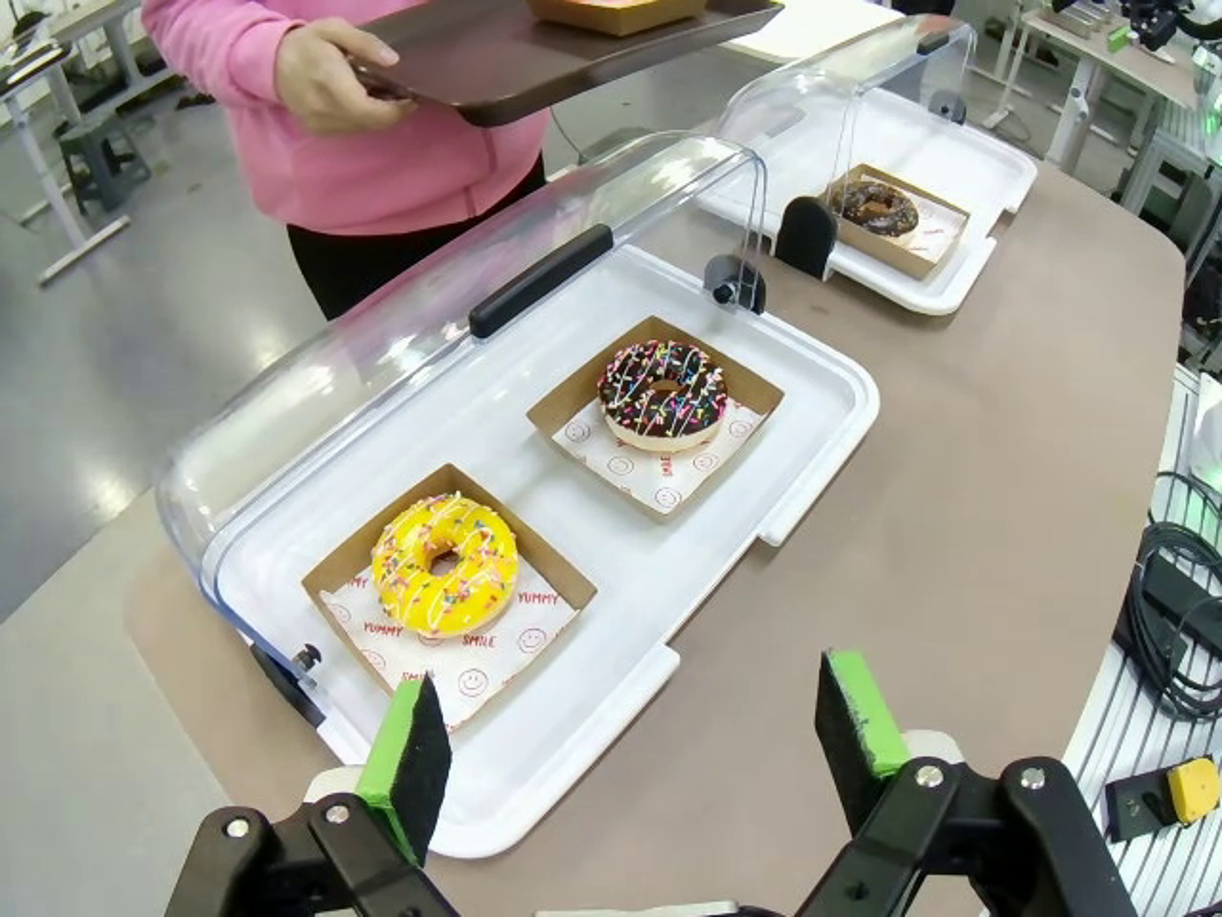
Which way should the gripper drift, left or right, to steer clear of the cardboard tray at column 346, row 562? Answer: Right
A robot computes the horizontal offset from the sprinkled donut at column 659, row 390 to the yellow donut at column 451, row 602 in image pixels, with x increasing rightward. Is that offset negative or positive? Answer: Negative
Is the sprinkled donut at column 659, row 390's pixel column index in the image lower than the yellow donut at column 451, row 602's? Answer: No
